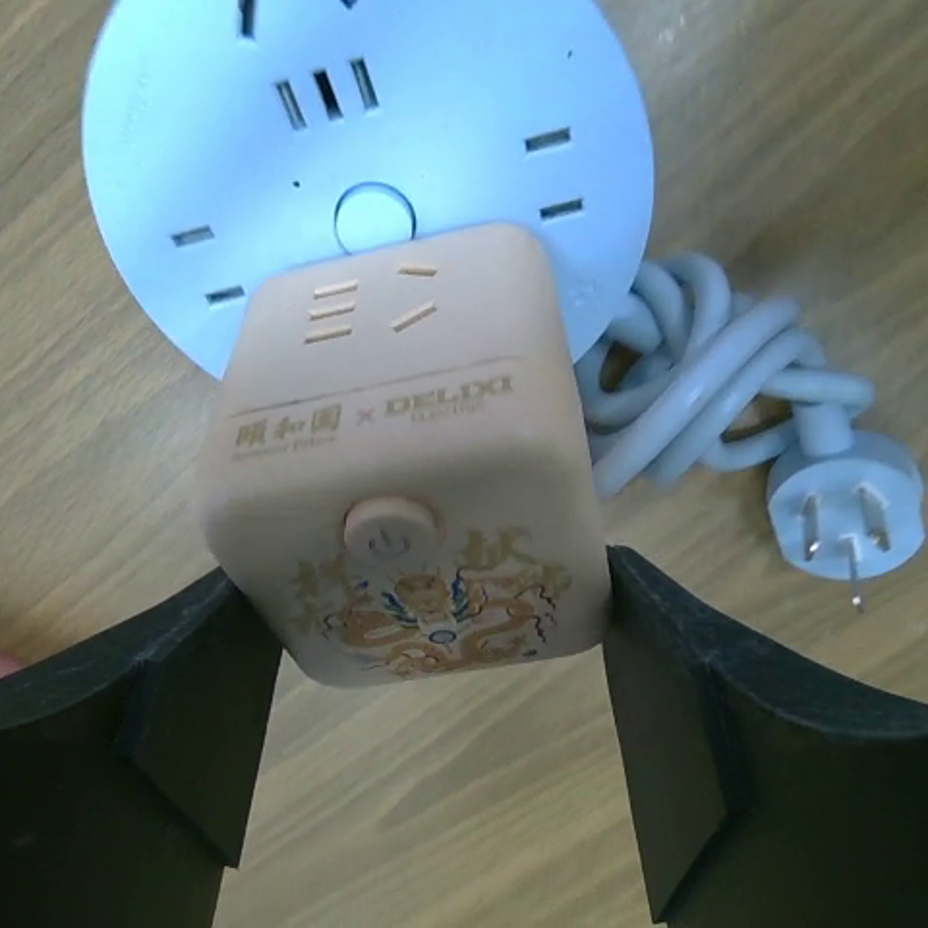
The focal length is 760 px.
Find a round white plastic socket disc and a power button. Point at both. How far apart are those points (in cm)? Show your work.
Round white plastic socket disc: at (267, 136), depth ≈ 11.9 cm
Power button: at (387, 530), depth ≈ 10.2 cm
Offset in the image plane ≈ 6.5 cm
Depth offset = 11.9 - 10.2 = 1.7 cm
Total distance = sqrt(offset in the image plane^2 + depth offset^2) = sqrt(6.5^2 + 1.7^2) = 6.7 cm
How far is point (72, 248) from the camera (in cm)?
19.1
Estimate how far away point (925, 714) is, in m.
0.07
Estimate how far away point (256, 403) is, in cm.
11.0
